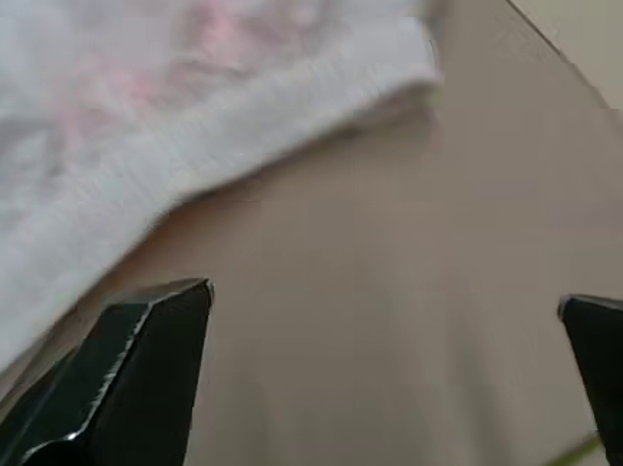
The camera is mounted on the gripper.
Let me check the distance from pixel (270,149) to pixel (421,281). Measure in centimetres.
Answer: 6.6 cm
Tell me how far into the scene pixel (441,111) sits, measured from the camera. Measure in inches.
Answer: 8.7 in
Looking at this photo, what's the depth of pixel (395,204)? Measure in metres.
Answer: 0.200 m
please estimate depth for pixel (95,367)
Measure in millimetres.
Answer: 65 mm
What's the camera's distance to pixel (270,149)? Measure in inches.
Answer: 7.3 in
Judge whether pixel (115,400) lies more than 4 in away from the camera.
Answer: No
